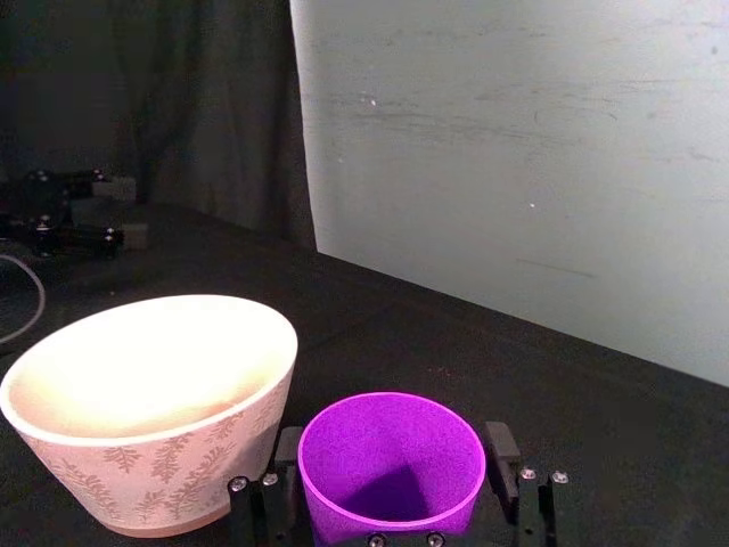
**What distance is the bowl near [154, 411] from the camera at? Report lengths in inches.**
10.6

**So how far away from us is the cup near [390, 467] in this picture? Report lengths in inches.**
6.4

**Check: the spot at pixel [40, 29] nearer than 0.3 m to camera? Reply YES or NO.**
NO

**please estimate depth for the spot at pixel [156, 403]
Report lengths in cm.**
27.1

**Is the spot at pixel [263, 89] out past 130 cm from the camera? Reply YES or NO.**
NO

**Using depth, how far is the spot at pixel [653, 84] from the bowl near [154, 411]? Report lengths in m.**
0.636

